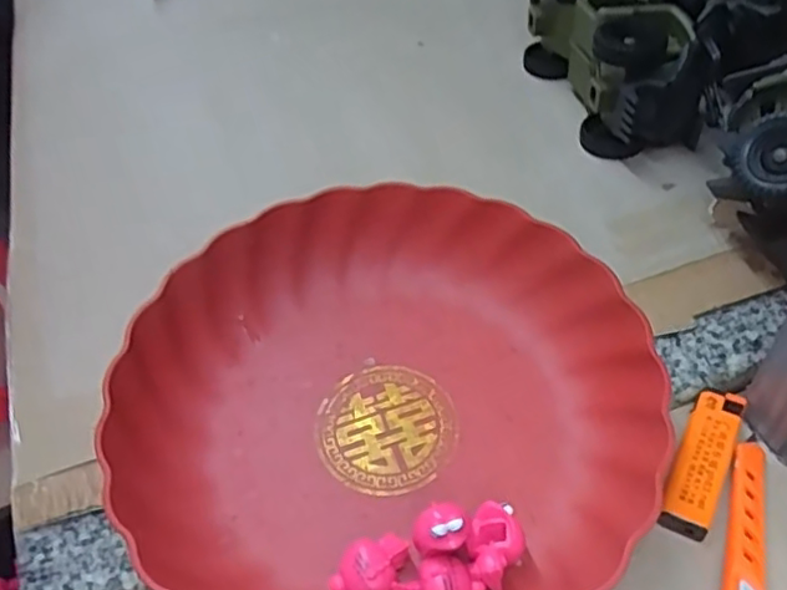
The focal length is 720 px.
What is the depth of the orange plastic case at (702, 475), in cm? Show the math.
Edge pixels: (728, 393), (683, 535)
True size ≈ 7.2 cm
Apparent size = √((728 - 683)² + (535 - 393)²) = 149 px
Distance from the camera = focal length × true size / apparent size = 720 × 7.2 / 149 = 34.8 cm
